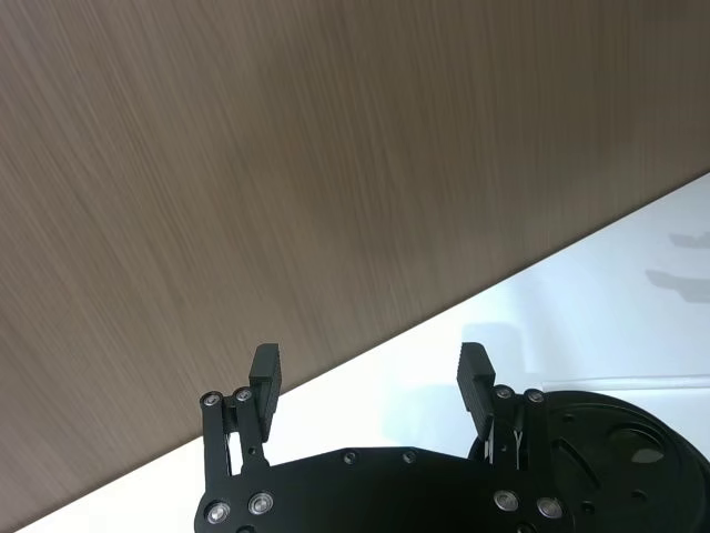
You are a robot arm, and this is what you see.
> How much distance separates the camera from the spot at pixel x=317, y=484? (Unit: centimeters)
11.5
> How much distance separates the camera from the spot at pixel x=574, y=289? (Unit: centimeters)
44.1
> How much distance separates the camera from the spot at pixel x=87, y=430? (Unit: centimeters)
35.1
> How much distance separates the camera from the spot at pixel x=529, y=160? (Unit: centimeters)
46.5
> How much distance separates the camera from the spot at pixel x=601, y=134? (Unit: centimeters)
49.9
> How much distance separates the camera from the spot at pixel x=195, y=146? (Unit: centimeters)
32.3
